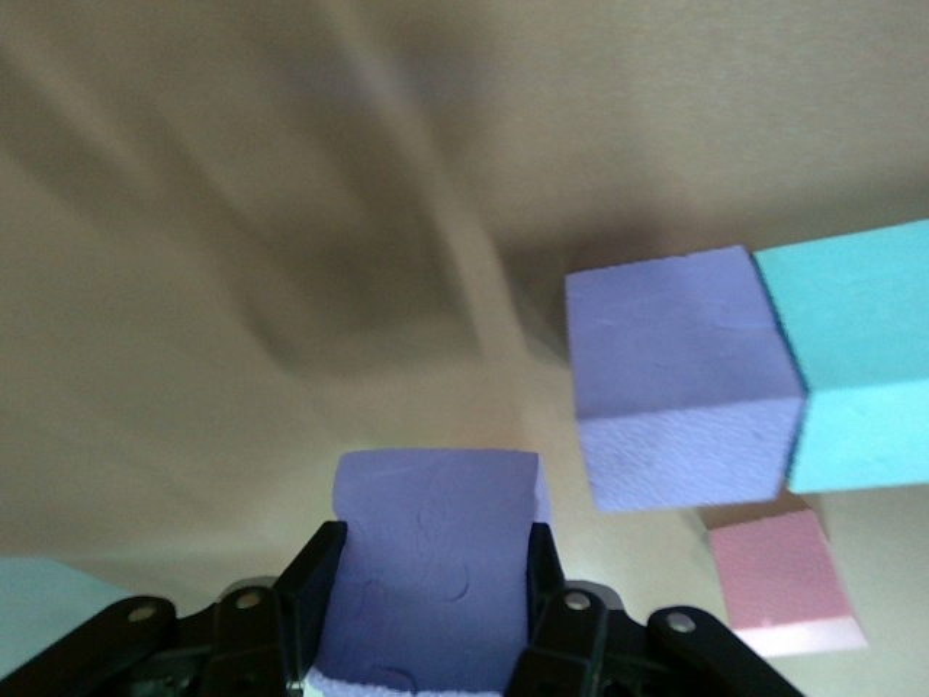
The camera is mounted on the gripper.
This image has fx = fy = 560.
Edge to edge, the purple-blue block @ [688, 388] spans 5.9 cm.
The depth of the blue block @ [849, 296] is 16.3 cm.
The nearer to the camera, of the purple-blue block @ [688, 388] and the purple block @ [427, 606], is the purple block.
